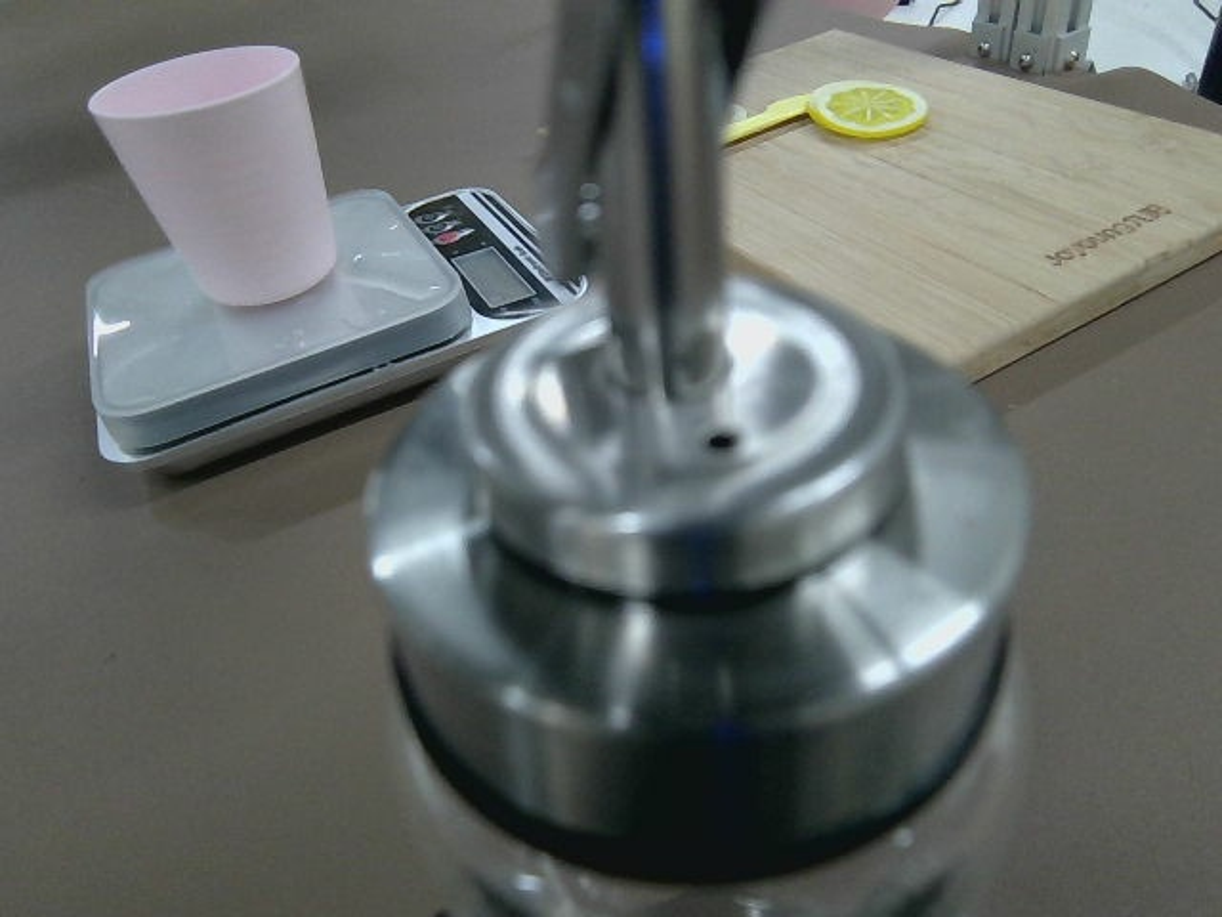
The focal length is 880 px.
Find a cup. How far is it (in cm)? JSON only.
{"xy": [210, 128], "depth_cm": 30.5}
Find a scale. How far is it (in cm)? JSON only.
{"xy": [197, 381], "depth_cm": 33.0}
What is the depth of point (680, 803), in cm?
14.4
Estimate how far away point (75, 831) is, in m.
0.234
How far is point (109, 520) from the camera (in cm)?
33.2
